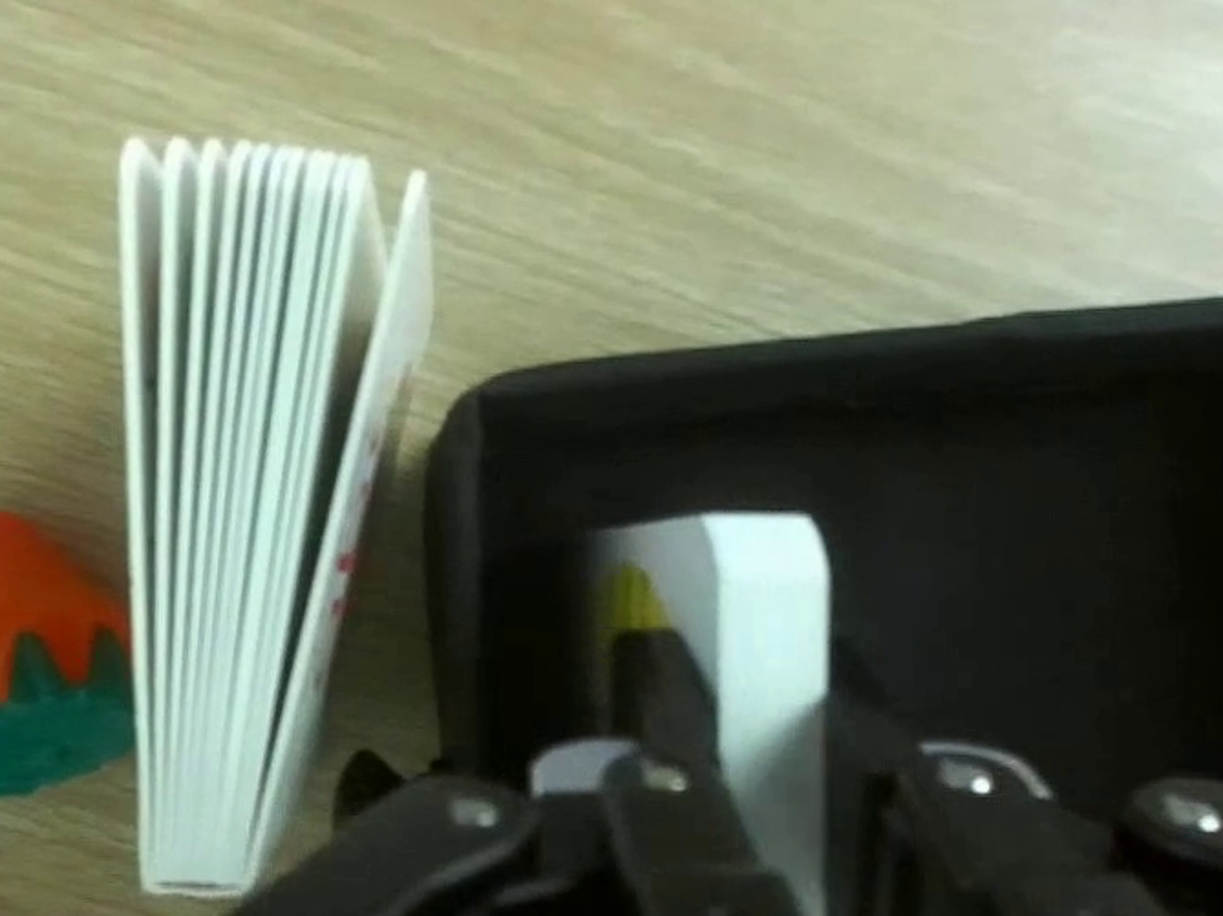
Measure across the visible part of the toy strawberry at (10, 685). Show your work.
True span: about 5.0 cm
Edge pixels: (10, 512), (10, 796)
Span in pixels = 796 - 512 = 284 px
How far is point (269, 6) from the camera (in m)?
0.26
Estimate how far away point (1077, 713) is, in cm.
26.0
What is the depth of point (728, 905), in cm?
10.0
